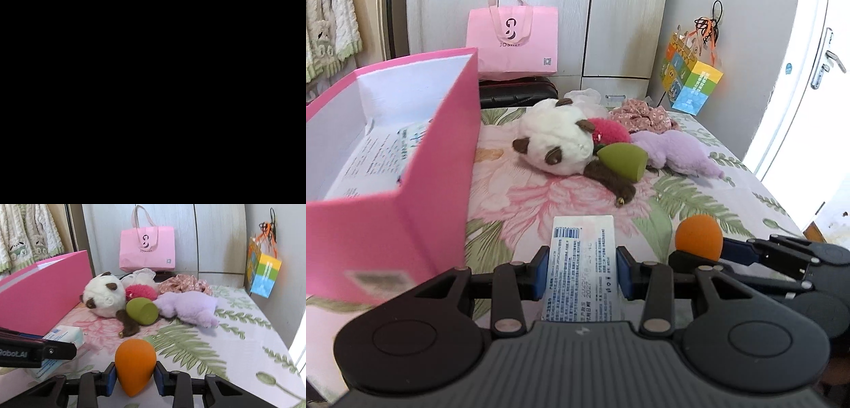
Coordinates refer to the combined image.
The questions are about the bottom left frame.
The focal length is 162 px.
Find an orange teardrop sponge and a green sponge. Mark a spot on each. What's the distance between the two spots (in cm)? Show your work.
Orange teardrop sponge: pixel (135, 364), depth ≈ 12.3 cm
Green sponge: pixel (142, 311), depth ≈ 23.5 cm
Offset across the image ≈ 5.4 cm
Depth offset = 23.5 − 12.3 = 11.2 cm
Total distance = √(offset across the image² + depth offset²) = √(5.4² + 11.2²) = 12.4 cm
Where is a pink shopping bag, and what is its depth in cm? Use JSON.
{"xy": [147, 249], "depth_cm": 80.9}
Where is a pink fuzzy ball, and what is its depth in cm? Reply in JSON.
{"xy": [141, 291], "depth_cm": 27.1}
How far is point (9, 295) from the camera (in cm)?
17.7
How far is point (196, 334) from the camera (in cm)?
21.4
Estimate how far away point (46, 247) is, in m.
0.933
